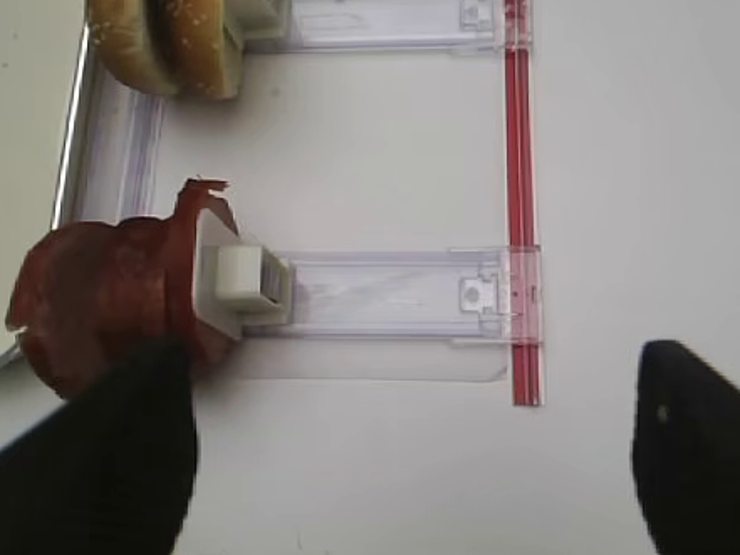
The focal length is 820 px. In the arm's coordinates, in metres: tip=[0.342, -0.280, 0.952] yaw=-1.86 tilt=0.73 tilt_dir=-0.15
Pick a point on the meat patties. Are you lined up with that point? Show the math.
Meat patties: at (99, 302)
Going straight down, the gripper lands at: (474, 445)
Offset right in the picture: about -0.124 m
Offset up in the picture: about 0.045 m
Picture right, in the arm's axes = (cos(yaw), sin(yaw)) = (cos(-1.86), sin(-1.86)) = (-0.285, -0.958)
Picture up, in the arm's axes = (-sin(yaw), cos(yaw)) = (0.958, -0.285)
Move = offset right * picture right + offset up * picture up = -0.124 * (-0.285, -0.958) + 0.045 * (0.958, -0.285) = (0.078, 0.106) m
Goal = tip + move = (0.342, -0.280) + (0.078, 0.106) = (0.420, -0.174) m
Length of the move = sqrt(0.078^2 + 0.106^2) = 0.132 m
Lined up (within 0.02 m)? 0.132 >= 0.02, so no
